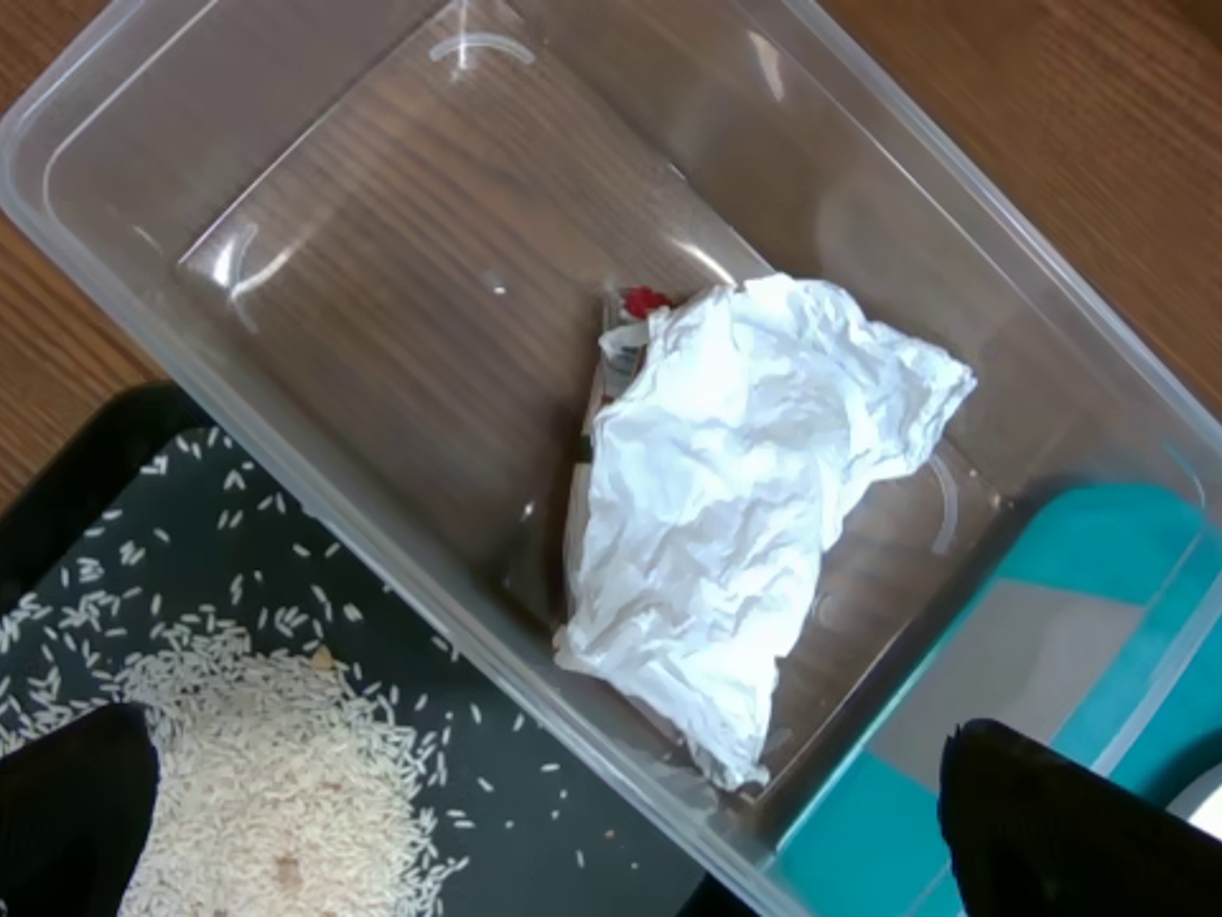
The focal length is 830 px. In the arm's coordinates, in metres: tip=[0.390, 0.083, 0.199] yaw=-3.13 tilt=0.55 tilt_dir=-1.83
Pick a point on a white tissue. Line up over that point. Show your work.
White tissue: pixel (790, 403)
Going straight down, the gripper lands at: (475, 625)
Offset right in the picture ≈ 0.108 m
Offset up in the picture ≈ 0.066 m
Picture right, in the arm's axes = (cos(yaw), sin(yaw)) = (cos(-3.13), sin(-3.13)) = (-1.000, -0.012)
Picture up, in the arm's axes = (-sin(yaw), cos(yaw)) = (0.012, -1.000)
Move = offset right × picture right + offset up × picture up = 0.108 × (-1.000, -0.012) + 0.066 × (0.012, -1.000) = (-0.107, -0.067) m
Goal = tip + move = (0.390, 0.083) + (-0.107, -0.067) = (0.283, 0.016) m
Distance to move = √((-0.107)² + (-0.067)²) = 0.126 m
Lined up already (within 0.02 m)? 0.126 ≥ 0.02, so no
